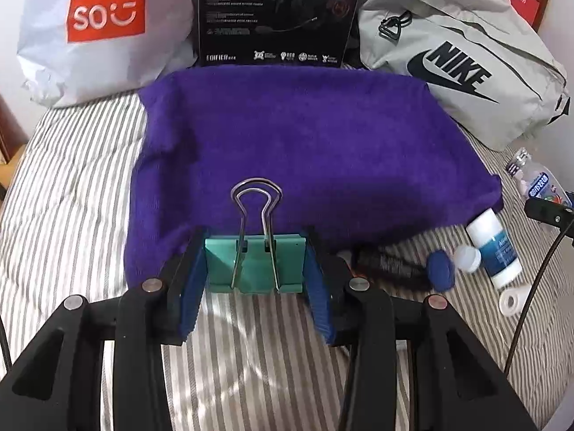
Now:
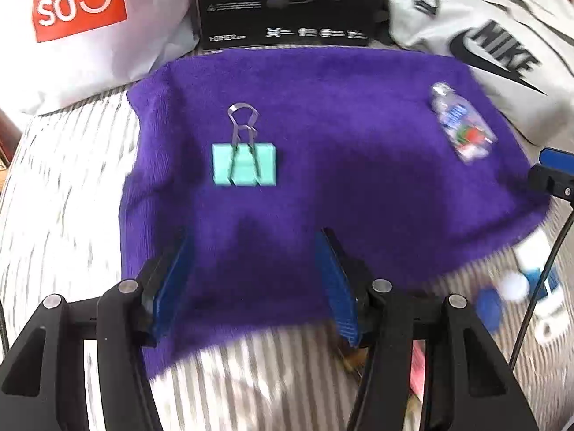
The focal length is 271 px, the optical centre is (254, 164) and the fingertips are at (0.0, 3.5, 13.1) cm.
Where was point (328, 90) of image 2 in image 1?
[304, 100]
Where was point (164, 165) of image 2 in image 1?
[168, 146]
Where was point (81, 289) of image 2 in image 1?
[85, 248]
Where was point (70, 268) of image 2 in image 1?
[77, 233]
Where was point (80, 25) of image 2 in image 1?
[108, 33]
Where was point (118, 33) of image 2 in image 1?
[136, 44]
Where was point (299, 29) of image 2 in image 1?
[281, 53]
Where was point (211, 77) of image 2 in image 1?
[209, 84]
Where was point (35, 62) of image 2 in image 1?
[61, 60]
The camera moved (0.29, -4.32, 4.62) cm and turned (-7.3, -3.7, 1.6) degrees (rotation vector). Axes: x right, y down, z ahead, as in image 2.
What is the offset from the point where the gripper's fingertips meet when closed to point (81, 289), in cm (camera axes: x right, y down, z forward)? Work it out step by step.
In image 1: (85, 248)
Lens distortion: too large to triangulate
Estimated depth ≈ 14.8 cm
Right of the camera ≈ -12.3 cm
Down from the camera ≈ 8.8 cm
Offset = (right, down, depth) - fingertips = (-12.3, 8.8, 14.8) - (0.0, 3.5, 13.1) = (-12.3, 5.3, 1.7) cm
Between the fingers? no
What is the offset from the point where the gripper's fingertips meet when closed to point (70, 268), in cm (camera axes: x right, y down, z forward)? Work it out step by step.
In image 1: (77, 233)
Lens distortion: too large to triangulate
Estimated depth ≈ 15.5 cm
Right of the camera ≈ -13.5 cm
Down from the camera ≈ 7.7 cm
Offset = (right, down, depth) - fingertips = (-13.5, 7.7, 15.5) - (0.0, 3.5, 13.1) = (-13.5, 4.2, 2.4) cm
Between the fingers? no
